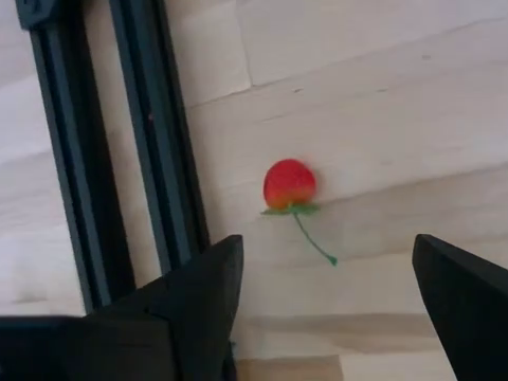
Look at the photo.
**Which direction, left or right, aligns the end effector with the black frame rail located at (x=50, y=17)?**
left

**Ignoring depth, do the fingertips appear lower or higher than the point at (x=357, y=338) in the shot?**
higher

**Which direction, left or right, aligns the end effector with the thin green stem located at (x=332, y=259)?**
right

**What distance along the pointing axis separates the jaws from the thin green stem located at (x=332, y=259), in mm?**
51 mm

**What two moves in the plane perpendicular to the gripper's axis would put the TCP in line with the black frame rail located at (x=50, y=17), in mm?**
left 140 mm / up 82 mm

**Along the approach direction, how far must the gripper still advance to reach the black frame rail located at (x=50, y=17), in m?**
0.107 m

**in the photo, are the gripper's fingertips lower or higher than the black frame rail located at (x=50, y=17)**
lower

